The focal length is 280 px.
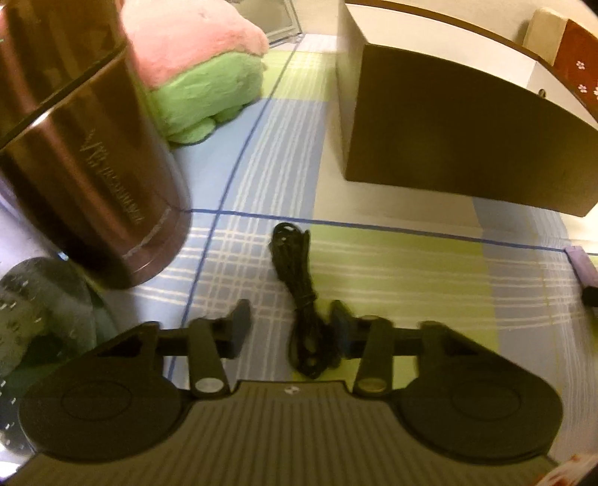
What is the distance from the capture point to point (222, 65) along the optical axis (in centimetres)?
19.9

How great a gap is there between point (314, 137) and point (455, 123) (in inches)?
5.44

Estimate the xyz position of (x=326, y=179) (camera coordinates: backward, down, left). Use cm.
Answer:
(-22.9, -4.9, -3.0)

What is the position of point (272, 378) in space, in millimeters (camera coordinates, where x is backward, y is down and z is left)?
(-147, 82, 11)

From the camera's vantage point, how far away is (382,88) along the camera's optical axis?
14.8 cm

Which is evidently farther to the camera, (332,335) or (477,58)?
(477,58)

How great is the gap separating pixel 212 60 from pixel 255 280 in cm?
18.0

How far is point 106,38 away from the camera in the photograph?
0.260 feet

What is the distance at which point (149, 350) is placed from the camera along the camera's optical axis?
7.3cm

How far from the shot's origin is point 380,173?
0.214 m

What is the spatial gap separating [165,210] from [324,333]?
123 mm

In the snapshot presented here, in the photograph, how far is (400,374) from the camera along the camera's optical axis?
0.469 ft

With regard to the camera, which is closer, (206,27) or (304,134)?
(206,27)

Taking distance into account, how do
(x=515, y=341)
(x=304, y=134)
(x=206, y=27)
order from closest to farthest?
1. (x=515, y=341)
2. (x=206, y=27)
3. (x=304, y=134)

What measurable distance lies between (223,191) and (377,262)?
0.438 ft

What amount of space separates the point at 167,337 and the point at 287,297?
0.325ft

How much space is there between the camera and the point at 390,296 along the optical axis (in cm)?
17.4

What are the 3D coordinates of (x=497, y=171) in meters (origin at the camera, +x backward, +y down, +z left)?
(-0.187, -0.057, -0.178)

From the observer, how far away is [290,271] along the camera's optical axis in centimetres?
16.8

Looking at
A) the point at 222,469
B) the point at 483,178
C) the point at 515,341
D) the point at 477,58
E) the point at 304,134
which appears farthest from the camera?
the point at 477,58

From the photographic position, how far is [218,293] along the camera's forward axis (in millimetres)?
177

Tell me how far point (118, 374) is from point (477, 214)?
268 millimetres

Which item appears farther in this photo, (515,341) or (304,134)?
(304,134)
